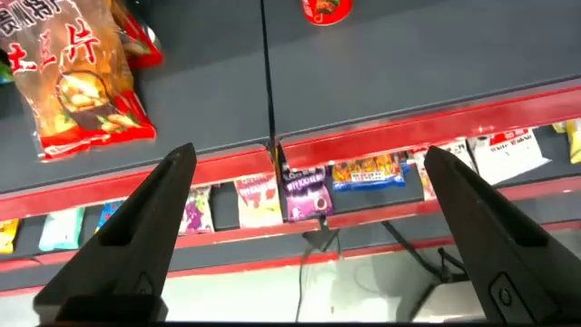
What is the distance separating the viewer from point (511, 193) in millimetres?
650

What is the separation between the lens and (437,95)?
1.000ft

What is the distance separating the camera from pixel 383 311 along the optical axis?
1037 millimetres

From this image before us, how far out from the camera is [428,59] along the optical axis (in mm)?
323

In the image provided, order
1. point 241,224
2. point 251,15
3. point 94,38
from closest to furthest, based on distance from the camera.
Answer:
point 94,38
point 251,15
point 241,224

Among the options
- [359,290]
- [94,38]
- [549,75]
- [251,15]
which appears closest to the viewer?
[549,75]

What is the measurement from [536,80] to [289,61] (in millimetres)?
261

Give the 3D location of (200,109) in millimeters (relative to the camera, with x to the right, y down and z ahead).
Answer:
(-115, -76, 376)

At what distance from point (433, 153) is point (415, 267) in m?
1.061

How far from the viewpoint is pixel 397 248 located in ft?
3.333

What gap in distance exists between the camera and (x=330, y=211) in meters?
0.695

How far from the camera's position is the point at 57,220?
87.5 cm

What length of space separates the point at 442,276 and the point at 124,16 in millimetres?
1139

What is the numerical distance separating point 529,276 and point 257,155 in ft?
0.939

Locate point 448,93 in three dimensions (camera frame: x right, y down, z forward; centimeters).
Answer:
(16.4, -7.9, 30.3)

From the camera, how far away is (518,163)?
629 mm

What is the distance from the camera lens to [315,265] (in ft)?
3.645

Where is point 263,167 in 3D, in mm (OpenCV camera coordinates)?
(-31, -2, 351)

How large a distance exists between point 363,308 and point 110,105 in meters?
1.021

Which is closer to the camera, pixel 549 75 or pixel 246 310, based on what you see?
pixel 549 75

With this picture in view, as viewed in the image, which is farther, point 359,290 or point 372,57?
point 359,290

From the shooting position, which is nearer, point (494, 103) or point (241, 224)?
point (494, 103)

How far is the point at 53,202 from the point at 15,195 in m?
0.048
